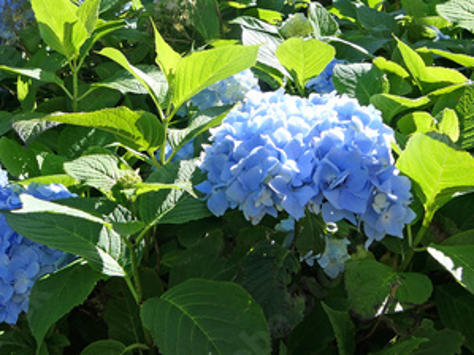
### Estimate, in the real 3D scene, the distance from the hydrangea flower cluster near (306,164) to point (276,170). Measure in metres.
It's about 0.030 metres.

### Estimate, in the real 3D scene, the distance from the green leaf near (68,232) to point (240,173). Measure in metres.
It's about 0.193 metres.

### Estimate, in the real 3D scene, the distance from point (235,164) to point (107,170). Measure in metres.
It's about 0.175 metres.

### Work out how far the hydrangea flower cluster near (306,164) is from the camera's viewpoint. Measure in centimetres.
Around 93.2 centimetres.

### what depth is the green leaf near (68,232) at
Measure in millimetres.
The green leaf near (68,232) sits about 999 millimetres away.

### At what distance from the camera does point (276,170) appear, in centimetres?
92.6 centimetres or so.

